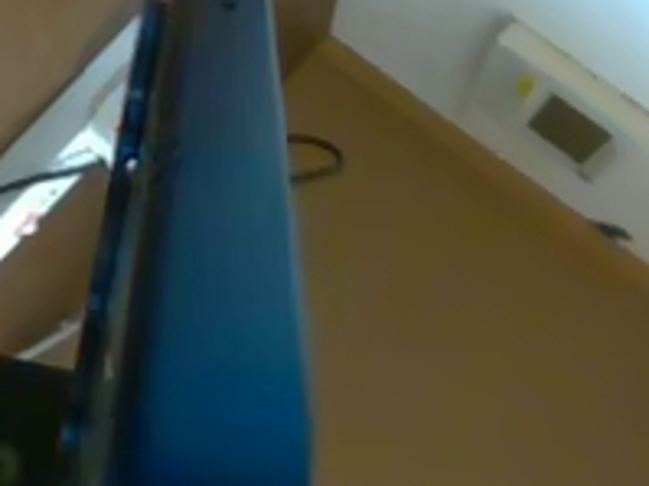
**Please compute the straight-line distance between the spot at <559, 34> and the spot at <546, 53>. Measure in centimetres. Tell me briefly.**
The Euclidean distance from the spot at <559, 34> to the spot at <546, 53> measures 2.5 centimetres.

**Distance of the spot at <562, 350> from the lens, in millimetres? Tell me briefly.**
The camera is separated from the spot at <562, 350> by 976 millimetres.

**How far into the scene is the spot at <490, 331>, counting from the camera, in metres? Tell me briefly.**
The spot at <490, 331> is at a depth of 0.974 metres.

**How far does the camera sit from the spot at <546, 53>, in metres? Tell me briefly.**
The spot at <546, 53> appears at a camera distance of 0.791 metres.

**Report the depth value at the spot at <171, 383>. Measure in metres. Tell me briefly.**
The estimated depth of the spot at <171, 383> from the camera is 0.064 metres.

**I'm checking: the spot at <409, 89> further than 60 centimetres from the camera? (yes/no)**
yes

